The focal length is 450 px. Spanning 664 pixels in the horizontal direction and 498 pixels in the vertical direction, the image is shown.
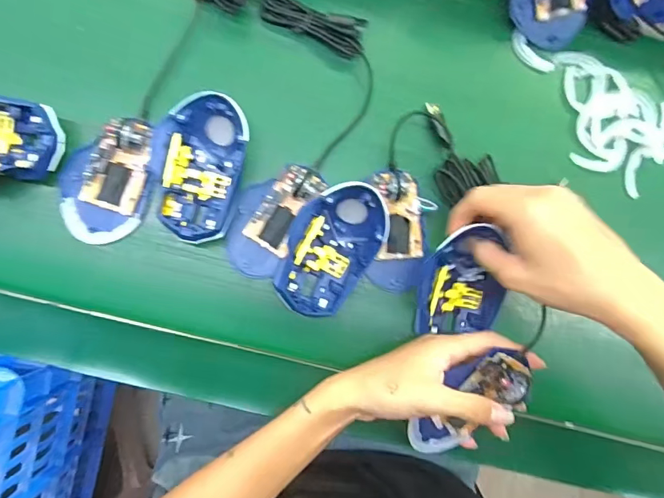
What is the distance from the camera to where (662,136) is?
1.424 ft

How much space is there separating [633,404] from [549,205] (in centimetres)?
31.0

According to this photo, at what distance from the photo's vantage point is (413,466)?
488mm

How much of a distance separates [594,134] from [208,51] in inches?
14.91

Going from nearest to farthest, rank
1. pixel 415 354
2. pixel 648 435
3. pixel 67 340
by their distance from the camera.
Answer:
pixel 415 354 → pixel 67 340 → pixel 648 435

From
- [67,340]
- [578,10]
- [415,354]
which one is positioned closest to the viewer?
[415,354]

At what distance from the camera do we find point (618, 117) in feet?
1.431

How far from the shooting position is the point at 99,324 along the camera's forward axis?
1.249 feet

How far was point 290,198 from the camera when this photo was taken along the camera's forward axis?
1.315 feet

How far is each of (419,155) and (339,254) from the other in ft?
0.404

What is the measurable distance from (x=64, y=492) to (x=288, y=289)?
16.18 inches

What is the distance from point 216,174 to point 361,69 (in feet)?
0.545

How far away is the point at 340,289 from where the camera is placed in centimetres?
39.3

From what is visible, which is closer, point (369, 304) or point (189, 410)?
point (369, 304)

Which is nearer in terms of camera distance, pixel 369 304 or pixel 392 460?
pixel 369 304

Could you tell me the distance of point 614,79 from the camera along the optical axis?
44.1cm

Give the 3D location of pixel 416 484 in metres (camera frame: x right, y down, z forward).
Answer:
(0.088, 0.245, 0.464)

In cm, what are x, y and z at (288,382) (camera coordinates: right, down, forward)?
(-4.0, 12.3, 41.1)

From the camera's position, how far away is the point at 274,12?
401 mm

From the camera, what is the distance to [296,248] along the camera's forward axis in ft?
1.216

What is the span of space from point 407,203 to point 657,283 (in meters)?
0.198

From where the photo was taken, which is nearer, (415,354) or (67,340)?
(415,354)

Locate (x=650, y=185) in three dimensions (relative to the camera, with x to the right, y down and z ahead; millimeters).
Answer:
(444, -88, 622)
